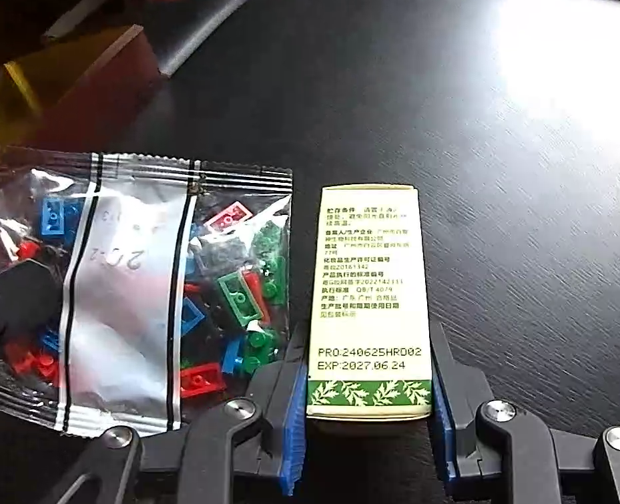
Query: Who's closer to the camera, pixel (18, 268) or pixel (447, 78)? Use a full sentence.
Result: When pixel (18, 268) and pixel (447, 78) are compared by distance to the camera, the closer is pixel (18, 268).
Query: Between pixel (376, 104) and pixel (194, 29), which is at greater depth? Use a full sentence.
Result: Between pixel (376, 104) and pixel (194, 29), the more distant from the lens is pixel (194, 29).
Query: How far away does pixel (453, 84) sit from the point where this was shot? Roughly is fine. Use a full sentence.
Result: The camera sees pixel (453, 84) at a depth of 9 inches.
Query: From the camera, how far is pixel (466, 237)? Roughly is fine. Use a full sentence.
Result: Relative to the camera, pixel (466, 237) sits at a depth of 7 inches.
